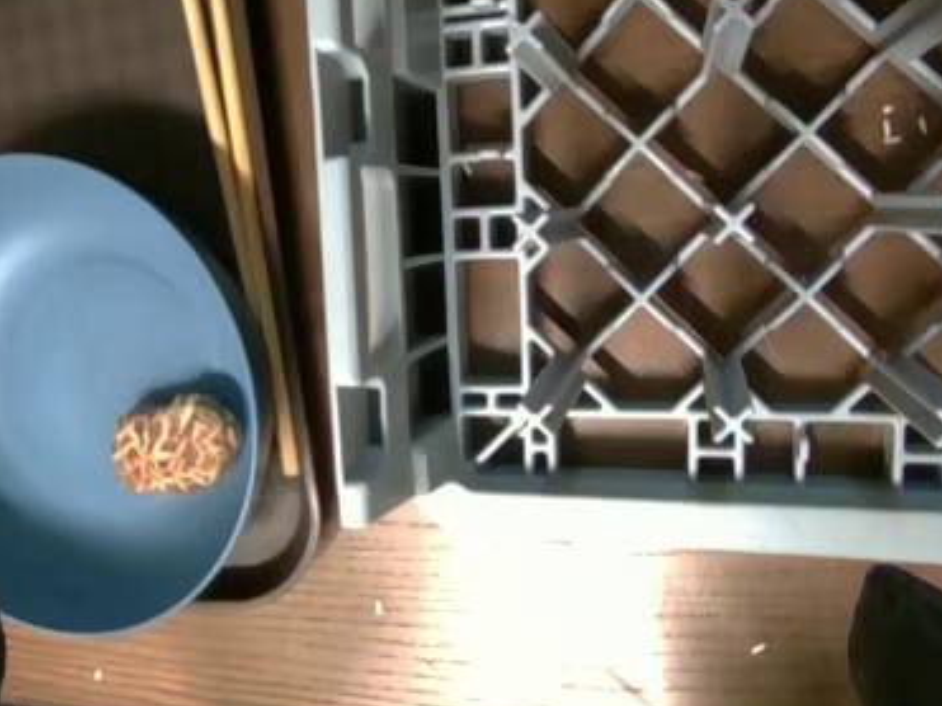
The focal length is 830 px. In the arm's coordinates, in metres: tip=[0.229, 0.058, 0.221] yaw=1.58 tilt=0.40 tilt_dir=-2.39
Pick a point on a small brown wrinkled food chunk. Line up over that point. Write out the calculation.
Small brown wrinkled food chunk: pixel (176, 443)
Where the gripper would land: (602, 353)
Error right in the picture ≈ -0.172 m
Error up in the picture ≈ -0.042 m
Picture right, in the arm's axes = (cos(yaw), sin(yaw)) = (cos(1.58), sin(1.58)) = (-0.009, 1.000)
Picture up, in the arm's axes = (-sin(yaw), cos(yaw)) = (-1.000, -0.009)
Move = error right · picture right + error up · picture up = -0.172 · (-0.009, 1.000) + (-0.042) · (-1.000, -0.009) = (0.044, -0.172) m
Target = tip + move = (0.229, 0.058) + (0.044, -0.172) = (0.273, -0.114) m
Distance to move = √(0.044² + (-0.172)²) = 0.178 m
Lined up already (within 0.02 m)? 0.178 ≥ 0.02, so no
